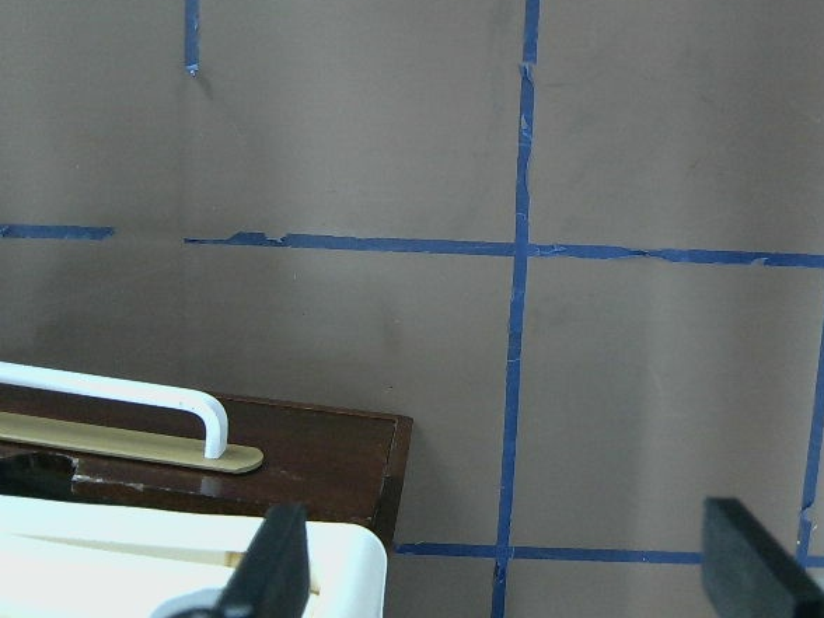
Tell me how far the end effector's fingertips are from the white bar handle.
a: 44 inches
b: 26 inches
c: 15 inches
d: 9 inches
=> d
